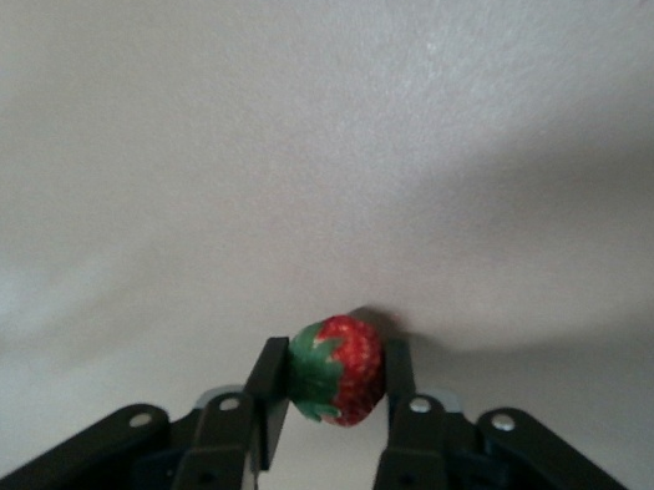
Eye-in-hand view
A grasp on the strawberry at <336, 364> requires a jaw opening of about 0.028 m.
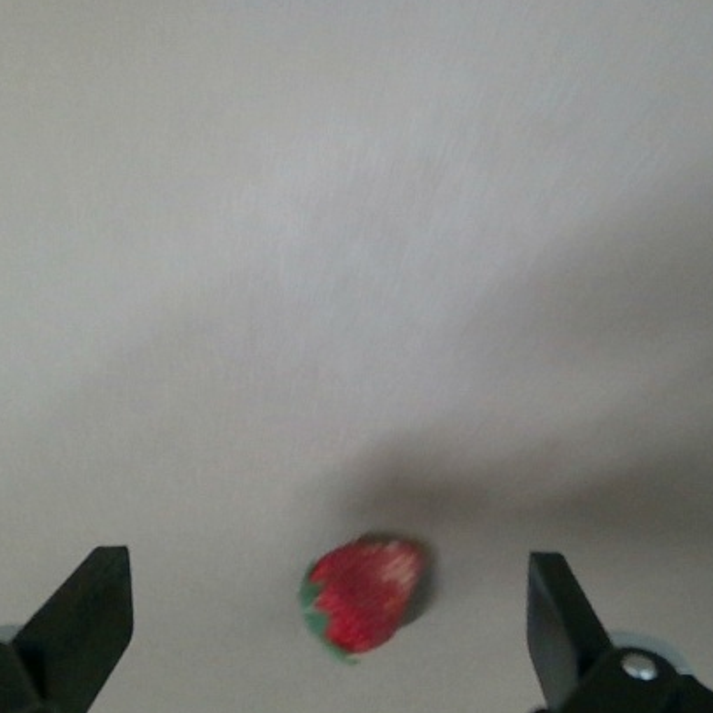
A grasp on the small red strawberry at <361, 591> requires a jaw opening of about 0.029 m.
